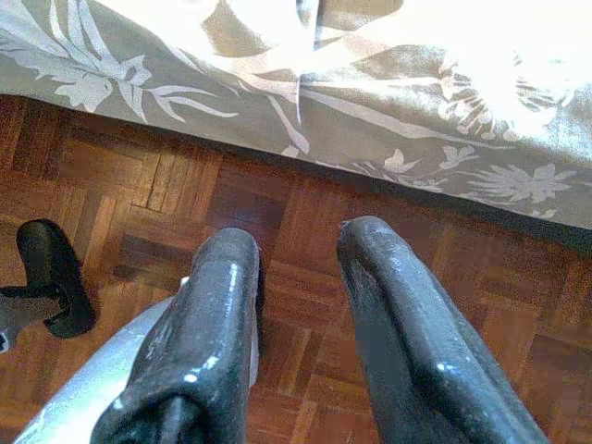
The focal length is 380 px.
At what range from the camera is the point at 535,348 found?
719mm

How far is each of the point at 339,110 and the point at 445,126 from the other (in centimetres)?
8.2

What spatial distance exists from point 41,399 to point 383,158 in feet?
2.49

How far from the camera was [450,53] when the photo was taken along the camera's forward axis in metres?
0.24

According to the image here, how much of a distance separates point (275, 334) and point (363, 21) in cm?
57.4

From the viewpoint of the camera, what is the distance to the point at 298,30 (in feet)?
0.74

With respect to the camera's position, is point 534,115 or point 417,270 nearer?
point 417,270

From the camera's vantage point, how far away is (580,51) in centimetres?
23.6

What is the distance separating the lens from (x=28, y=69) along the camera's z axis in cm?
34.4

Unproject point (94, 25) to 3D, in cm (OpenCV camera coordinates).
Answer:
(-13.5, -12.8, 24.3)

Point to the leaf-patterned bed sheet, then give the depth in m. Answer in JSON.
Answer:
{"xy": [389, 121], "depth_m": 0.290}

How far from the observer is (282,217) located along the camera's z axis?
0.66 metres

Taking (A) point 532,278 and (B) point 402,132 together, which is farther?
(A) point 532,278

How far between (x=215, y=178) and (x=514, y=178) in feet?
1.52

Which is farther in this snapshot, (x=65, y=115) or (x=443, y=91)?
(x=65, y=115)

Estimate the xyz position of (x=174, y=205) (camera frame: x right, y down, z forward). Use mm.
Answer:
(-219, -22, 654)

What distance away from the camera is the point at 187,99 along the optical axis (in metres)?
0.32

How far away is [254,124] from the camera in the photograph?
33.3 centimetres
